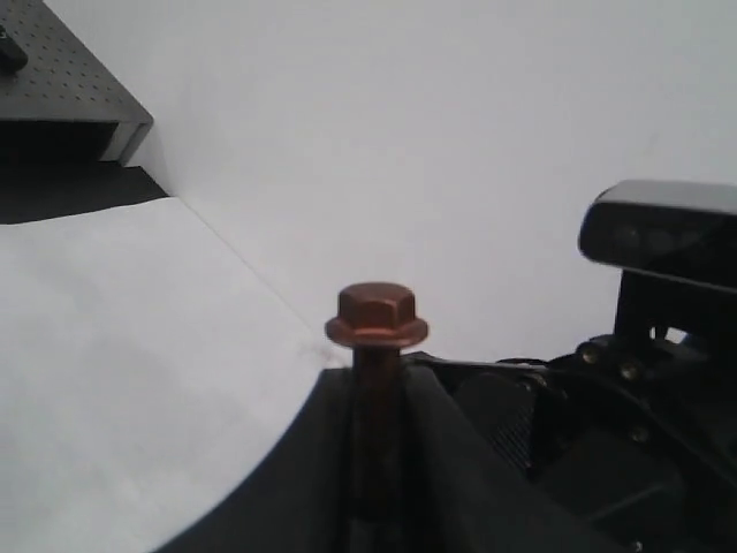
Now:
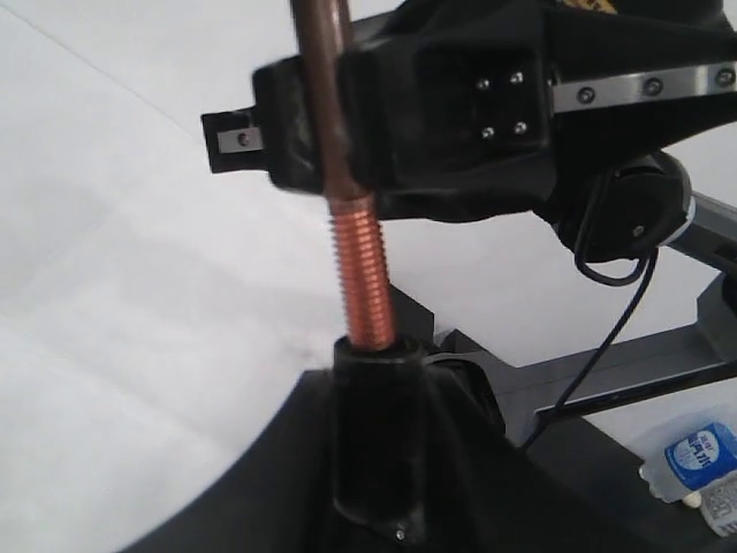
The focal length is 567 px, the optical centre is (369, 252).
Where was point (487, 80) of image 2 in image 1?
moved
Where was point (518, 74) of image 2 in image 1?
moved
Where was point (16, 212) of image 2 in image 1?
[180, 405]
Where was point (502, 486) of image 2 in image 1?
on the gripper
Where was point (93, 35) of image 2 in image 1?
[267, 249]
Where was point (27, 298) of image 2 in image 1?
[172, 494]
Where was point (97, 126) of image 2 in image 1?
[253, 327]
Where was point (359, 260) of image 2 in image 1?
moved
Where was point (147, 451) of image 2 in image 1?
out of view
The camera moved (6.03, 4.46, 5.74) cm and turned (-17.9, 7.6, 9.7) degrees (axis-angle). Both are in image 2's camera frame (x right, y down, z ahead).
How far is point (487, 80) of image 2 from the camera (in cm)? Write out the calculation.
Same point in image 1: it moved, so can't triangulate
Depth ≈ 12.1 cm
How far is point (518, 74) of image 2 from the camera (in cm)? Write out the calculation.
Same point in image 1: it moved, so can't triangulate
Depth ≈ 12.3 cm
